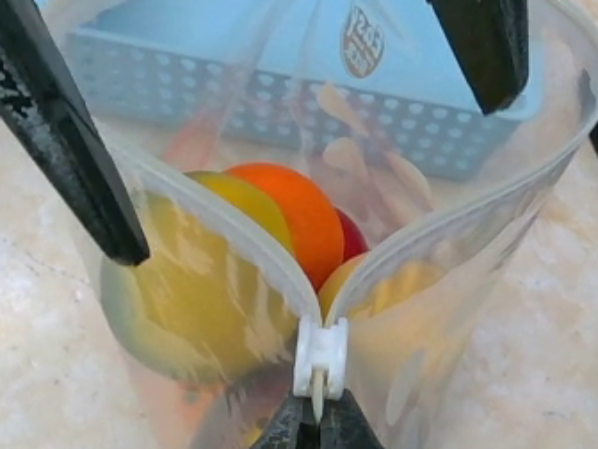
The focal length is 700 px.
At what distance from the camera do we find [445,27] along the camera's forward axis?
0.121m

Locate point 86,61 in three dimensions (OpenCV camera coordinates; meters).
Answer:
(-0.119, -0.090, 0.409)

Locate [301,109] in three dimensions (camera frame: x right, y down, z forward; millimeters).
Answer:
(2, -68, 430)

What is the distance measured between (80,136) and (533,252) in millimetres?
414

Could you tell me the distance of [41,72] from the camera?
0.093 metres

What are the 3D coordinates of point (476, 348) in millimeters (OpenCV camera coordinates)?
(111, 77, 424)

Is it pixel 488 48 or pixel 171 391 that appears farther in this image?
pixel 171 391

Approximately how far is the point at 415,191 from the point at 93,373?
229 millimetres

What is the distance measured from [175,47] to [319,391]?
31.2cm

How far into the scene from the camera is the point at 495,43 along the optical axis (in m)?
0.108

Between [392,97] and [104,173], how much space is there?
32.6 cm

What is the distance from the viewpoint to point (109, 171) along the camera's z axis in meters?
0.104

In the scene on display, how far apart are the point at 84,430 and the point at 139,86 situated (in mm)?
199

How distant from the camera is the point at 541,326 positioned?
43.8cm

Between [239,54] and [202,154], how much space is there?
76 millimetres

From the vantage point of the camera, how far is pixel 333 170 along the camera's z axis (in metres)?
0.453

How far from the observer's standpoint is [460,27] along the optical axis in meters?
0.116

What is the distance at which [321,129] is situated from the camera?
17.38 inches

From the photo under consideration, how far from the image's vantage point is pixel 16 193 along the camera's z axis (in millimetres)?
436
